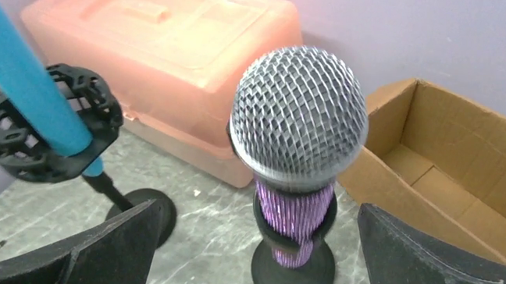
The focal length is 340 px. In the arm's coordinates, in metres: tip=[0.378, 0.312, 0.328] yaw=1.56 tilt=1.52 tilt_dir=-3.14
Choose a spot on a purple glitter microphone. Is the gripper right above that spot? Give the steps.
Purple glitter microphone: pixel (297, 126)
Spot straight below the gripper: (257, 209)
Error right in the image ≈ 0.022 m
Error up in the image ≈ 0.001 m
Image right, in the arm's axes = (cos(yaw), sin(yaw)) = (cos(1.56), sin(1.56)) = (0.011, 1.000)
Image up, in the arm's axes = (-sin(yaw), cos(yaw)) = (-1.000, 0.011)
Move = error right · image right + error up · image up = 0.022 · (0.011, 1.000) + 0.001 · (-1.000, 0.011) = (-0.001, 0.022) m
Goal = tip + move = (0.378, 0.312) + (-0.001, 0.022) = (0.377, 0.334) m
Distance to move = √((-0.001)² + 0.022²) = 0.022 m
Lined up (within 0.02 m)? 0.022 ≥ 0.02, so no
